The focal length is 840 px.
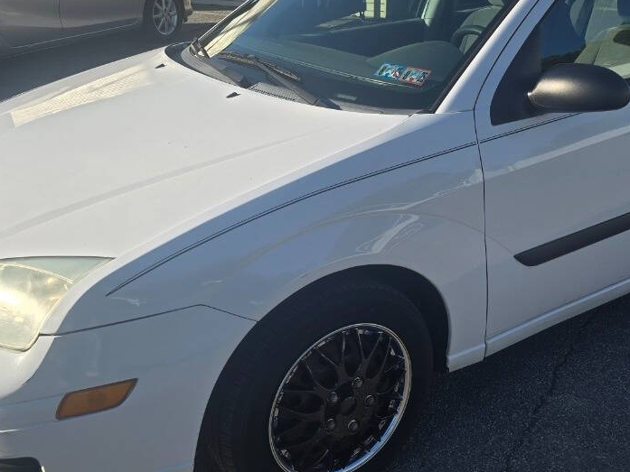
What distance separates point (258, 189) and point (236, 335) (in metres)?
0.38

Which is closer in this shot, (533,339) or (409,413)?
(409,413)

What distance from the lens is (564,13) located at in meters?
2.72

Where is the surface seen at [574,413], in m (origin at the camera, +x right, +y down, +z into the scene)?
(0.92, 0.63, 2.92)

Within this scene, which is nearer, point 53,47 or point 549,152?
point 549,152

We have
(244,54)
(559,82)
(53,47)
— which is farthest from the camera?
(53,47)

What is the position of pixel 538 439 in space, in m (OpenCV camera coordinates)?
(0.76, 0.69, 2.80)

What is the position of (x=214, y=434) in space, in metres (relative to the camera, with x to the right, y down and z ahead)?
(-0.26, 0.53, 2.30)

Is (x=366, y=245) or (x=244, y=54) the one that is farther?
(x=244, y=54)

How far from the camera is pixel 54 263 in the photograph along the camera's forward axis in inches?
83.7

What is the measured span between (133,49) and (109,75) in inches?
252

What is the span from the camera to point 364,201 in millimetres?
2291

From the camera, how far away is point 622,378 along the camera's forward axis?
310 centimetres

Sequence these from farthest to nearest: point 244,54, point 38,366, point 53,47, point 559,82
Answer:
point 53,47
point 244,54
point 559,82
point 38,366

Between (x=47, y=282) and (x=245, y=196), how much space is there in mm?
515

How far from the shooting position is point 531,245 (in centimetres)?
267

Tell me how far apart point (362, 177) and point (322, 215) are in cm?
17

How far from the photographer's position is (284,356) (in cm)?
224

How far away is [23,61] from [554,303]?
24.4 feet

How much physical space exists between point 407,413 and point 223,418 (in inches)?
25.9

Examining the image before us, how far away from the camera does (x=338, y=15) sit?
130 inches

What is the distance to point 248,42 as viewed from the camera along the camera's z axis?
330 centimetres

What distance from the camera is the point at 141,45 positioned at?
9497 millimetres
